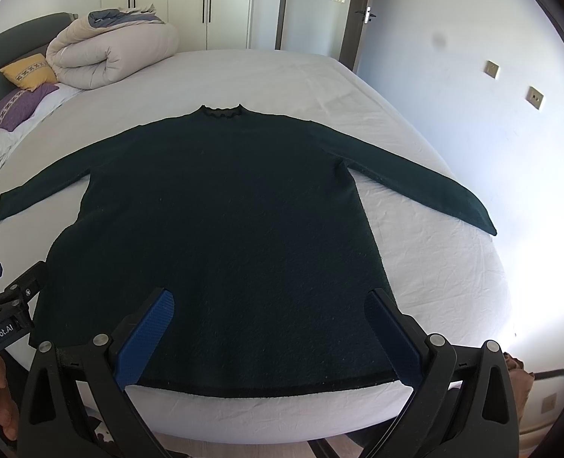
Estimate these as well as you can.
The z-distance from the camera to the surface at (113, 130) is 58 cm.
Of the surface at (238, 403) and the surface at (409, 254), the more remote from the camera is the surface at (409, 254).
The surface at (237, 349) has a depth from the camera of 25 cm.
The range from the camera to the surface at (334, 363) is 25 cm.
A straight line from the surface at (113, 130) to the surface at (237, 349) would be 77 cm long.
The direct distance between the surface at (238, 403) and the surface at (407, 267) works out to 33 cm.
